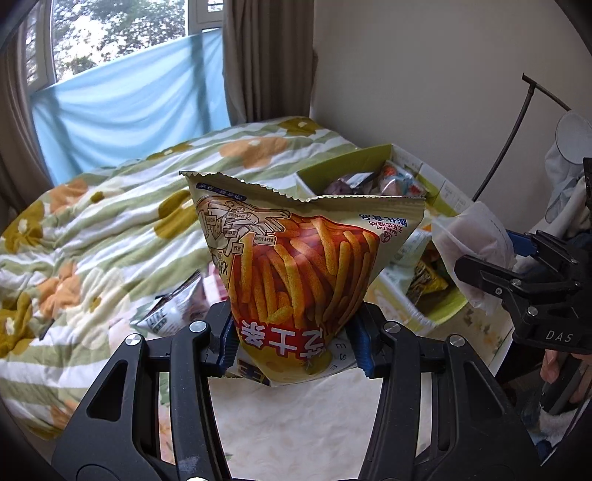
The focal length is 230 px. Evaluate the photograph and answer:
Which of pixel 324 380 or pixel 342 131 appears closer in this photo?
pixel 324 380

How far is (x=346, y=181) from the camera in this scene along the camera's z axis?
36.8cm

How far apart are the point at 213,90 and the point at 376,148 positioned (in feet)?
3.982

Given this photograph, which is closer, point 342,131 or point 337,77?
point 337,77

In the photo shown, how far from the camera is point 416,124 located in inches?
32.76

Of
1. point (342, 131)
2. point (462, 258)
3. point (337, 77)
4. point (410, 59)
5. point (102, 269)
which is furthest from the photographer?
point (342, 131)

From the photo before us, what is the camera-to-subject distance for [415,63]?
26.51 inches

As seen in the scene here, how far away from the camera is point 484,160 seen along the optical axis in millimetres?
615

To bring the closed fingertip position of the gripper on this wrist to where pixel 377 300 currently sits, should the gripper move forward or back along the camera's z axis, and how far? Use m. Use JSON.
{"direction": "forward", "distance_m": 0.125}

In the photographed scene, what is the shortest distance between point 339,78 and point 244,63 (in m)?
0.548

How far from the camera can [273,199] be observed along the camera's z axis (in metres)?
0.098

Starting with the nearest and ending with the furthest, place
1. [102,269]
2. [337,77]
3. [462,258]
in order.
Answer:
[462,258]
[102,269]
[337,77]

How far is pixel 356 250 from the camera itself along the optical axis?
84 millimetres

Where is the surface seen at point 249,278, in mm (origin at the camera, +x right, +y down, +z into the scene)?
(-16, 18, 79)

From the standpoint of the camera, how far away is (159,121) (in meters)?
1.090

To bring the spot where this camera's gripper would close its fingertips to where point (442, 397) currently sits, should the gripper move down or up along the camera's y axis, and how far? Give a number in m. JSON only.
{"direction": "down", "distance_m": 0.023}

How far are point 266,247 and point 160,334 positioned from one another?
0.238 metres

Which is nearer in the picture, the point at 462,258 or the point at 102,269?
the point at 462,258

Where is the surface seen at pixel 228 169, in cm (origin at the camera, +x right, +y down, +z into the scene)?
(-26.5, -23.1, 85.8)

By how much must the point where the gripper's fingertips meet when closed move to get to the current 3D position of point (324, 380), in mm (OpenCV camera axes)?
(40, 174, 129)

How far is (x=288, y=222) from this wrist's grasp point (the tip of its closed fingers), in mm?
53

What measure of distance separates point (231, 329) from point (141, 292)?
0.607m

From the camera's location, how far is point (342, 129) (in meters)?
1.264

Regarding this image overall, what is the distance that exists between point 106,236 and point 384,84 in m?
1.351

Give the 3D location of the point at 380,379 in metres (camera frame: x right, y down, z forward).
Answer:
(0.122, 0.217, 0.256)

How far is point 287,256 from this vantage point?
8.0 centimetres

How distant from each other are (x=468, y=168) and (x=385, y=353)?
3.138 ft
